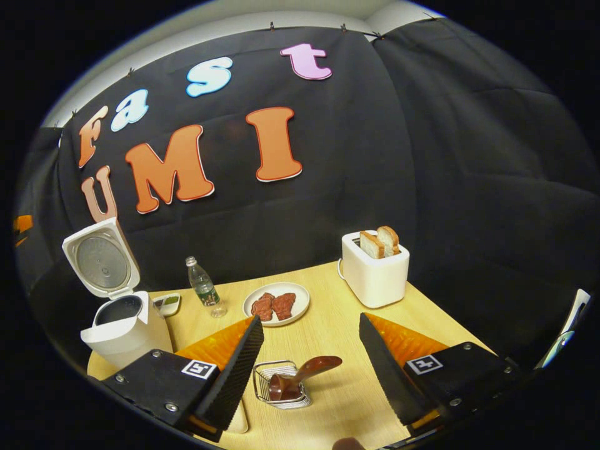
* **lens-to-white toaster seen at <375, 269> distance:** 40.8 centimeters
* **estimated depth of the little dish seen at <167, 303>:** 59.8 centimeters
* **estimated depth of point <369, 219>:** 78.4 centimeters
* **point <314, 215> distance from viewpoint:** 74.9 centimeters
